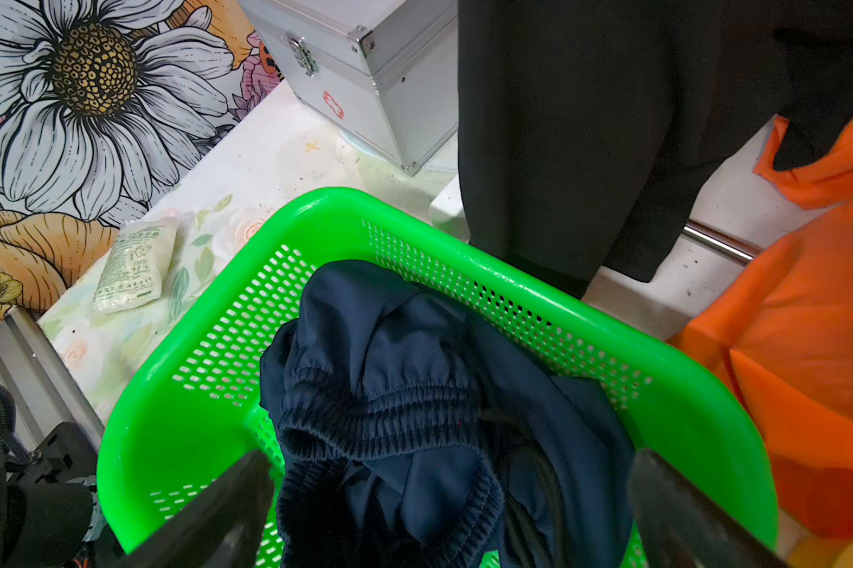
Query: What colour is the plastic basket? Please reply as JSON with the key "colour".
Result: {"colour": "green"}
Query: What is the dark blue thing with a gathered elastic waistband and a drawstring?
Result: A pair of trousers or shorts
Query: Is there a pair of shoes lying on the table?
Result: No, none visible
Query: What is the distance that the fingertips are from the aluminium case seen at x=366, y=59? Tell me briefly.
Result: roughly 12.2 inches
